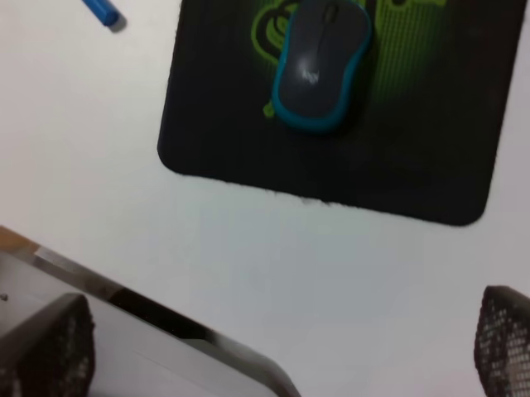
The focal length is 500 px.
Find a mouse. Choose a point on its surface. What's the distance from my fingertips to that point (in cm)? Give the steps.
Where the fingertips would meet: at (282, 329), depth ≈ 12.0 cm
Mouse: at (321, 64), depth ≈ 33.6 cm
Forward = object depth - fingertip depth = 33.6 - 12.0 = 21.6 cm
Right of the fingertips ≈ 3.5 cm
Down from the fingertips ≈ -12.3 cm
Total distance = √(forward² + right² + down²) = √(21.6² + 3.5² + (-12.3)²) = 25.1 cm
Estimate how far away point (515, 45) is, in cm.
35.3
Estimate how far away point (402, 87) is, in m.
0.364
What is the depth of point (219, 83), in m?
0.387
